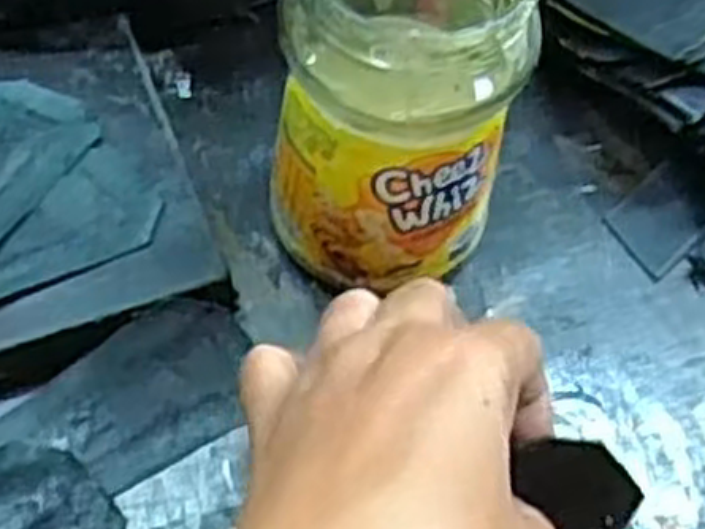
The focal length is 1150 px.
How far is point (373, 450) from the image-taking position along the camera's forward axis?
0.932 feet

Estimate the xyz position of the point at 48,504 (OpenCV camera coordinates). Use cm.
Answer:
(-9.4, 7.4, 36.0)

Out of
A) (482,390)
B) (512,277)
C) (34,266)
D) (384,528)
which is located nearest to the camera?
(384,528)

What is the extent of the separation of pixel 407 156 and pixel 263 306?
93 mm

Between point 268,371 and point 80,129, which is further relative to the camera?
point 80,129

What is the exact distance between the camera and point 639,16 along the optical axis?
42.7cm

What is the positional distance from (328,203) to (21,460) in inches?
4.96

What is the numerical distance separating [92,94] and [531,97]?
0.569 ft

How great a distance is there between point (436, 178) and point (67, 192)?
13.1cm

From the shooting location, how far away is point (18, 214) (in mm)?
390

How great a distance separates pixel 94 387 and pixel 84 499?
1.52 inches

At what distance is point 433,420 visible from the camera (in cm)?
28.8

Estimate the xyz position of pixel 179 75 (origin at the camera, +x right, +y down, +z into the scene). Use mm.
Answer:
(-69, -76, 459)

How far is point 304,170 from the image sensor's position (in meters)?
0.373

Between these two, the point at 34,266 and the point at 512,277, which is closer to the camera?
the point at 34,266

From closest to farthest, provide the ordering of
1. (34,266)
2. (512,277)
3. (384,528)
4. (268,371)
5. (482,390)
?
(384,528)
(482,390)
(268,371)
(34,266)
(512,277)

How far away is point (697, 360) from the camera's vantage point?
412 millimetres

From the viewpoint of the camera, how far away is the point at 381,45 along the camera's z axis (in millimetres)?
313

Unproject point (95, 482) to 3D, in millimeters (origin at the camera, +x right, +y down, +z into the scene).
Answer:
(-81, 68, 367)

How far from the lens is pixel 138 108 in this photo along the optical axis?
1.379 ft

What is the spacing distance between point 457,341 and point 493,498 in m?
0.046

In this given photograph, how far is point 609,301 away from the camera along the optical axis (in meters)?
0.421
